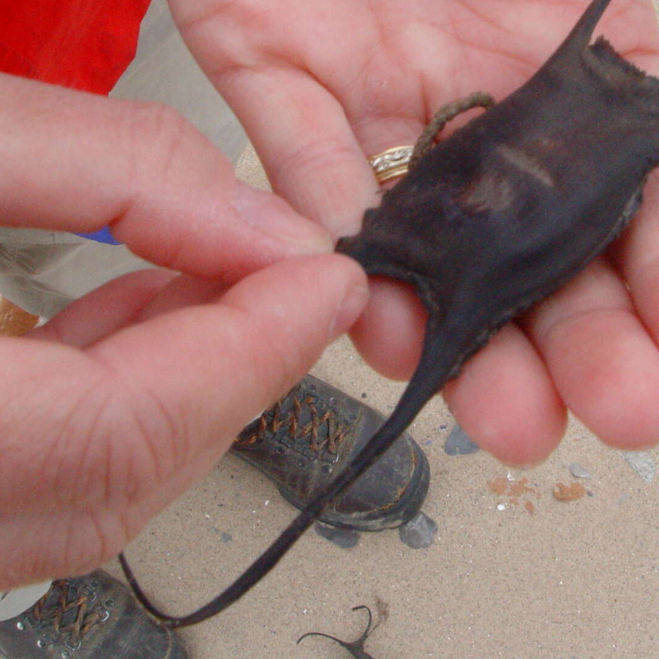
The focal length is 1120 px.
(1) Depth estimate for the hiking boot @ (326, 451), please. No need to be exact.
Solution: 80 cm
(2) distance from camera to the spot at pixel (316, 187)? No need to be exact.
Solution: 52 cm
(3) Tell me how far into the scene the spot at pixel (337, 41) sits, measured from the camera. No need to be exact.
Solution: 56 cm
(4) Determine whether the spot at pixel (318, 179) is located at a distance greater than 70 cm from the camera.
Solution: no
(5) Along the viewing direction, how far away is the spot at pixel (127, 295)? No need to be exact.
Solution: 50 cm
